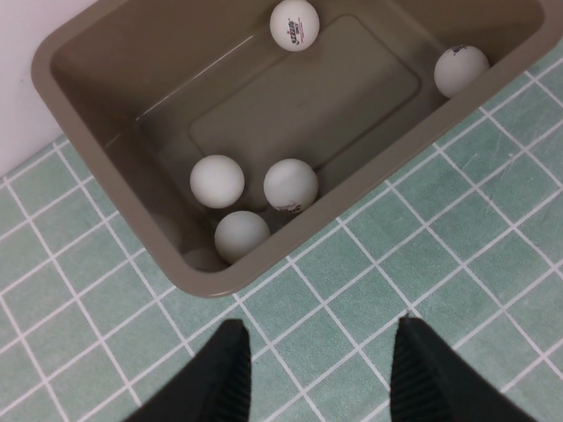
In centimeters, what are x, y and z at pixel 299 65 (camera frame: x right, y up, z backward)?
(1.6, 12.4, -47.0)

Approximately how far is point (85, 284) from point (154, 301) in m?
0.056

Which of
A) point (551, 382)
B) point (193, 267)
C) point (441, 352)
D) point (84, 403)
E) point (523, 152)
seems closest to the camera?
point (441, 352)

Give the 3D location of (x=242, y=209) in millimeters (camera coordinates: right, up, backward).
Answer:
(-29, 1, -425)

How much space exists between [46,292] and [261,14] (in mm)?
283

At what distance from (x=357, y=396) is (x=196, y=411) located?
31.1 cm

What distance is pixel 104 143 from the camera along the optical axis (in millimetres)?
365

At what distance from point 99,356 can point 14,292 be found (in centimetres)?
8.7

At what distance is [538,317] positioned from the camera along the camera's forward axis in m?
0.375

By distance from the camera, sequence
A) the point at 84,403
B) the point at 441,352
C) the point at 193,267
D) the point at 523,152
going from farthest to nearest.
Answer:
the point at 523,152, the point at 84,403, the point at 193,267, the point at 441,352

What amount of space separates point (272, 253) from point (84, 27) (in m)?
0.210

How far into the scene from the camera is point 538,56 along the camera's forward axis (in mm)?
354

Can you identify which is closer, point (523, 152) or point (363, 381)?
point (363, 381)

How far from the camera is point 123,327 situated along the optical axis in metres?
0.406

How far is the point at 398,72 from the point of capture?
455mm

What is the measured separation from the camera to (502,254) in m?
0.395

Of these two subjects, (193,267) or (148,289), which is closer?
(193,267)

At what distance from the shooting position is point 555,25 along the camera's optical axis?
1.174ft

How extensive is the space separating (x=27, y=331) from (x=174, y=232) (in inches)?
6.07

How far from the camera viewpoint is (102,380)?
1.291 feet

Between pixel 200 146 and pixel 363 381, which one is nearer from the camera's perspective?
pixel 363 381

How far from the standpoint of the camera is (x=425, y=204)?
416 millimetres

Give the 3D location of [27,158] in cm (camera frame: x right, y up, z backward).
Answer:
(-20.9, 4.3, -46.9)
